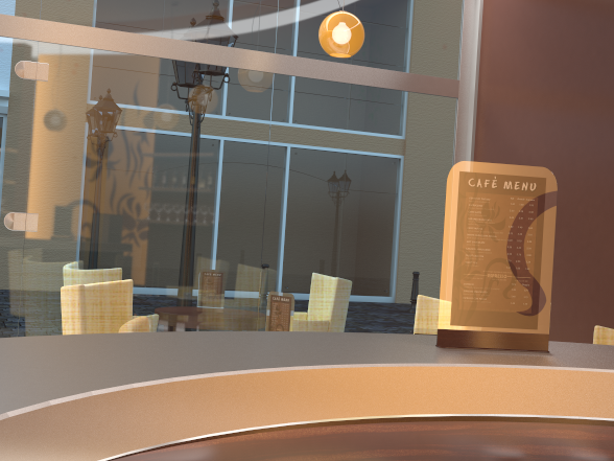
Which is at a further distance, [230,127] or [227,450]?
[230,127]

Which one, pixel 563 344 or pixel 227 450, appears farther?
pixel 563 344

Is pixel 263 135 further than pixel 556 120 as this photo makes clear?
Yes

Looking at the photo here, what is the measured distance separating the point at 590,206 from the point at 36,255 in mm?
3639

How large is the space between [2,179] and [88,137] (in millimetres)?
615

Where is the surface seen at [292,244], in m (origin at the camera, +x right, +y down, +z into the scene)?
(-0.10, 0.10, 6.86)

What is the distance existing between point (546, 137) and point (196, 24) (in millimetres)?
2585

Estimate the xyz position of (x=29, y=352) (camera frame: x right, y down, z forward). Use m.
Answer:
(-0.46, 0.20, 1.58)

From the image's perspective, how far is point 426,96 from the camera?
7.23 meters

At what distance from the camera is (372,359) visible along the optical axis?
69.2 inches

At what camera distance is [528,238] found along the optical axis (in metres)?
2.06

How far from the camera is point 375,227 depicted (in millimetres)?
7093

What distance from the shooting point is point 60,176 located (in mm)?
6289

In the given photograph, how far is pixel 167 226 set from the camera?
6.54 meters

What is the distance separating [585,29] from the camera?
6.00m

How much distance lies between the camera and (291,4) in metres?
6.83

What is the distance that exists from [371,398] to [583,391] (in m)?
0.44

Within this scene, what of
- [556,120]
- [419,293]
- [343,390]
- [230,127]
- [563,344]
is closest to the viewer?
[343,390]

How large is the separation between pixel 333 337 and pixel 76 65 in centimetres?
470

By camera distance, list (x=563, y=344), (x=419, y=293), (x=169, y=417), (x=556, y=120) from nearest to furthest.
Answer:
(x=169, y=417) → (x=563, y=344) → (x=556, y=120) → (x=419, y=293)

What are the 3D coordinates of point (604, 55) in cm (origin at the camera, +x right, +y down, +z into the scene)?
(189, -111, 579)

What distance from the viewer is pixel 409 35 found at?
717 centimetres

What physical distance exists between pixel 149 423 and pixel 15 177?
515 centimetres
